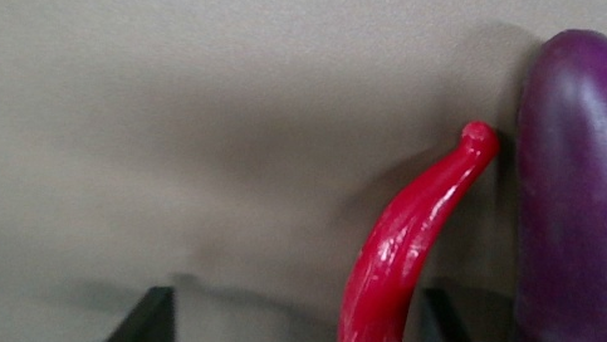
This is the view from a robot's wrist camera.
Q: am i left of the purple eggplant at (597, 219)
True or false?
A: true
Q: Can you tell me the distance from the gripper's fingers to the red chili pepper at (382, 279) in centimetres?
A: 4.5 cm
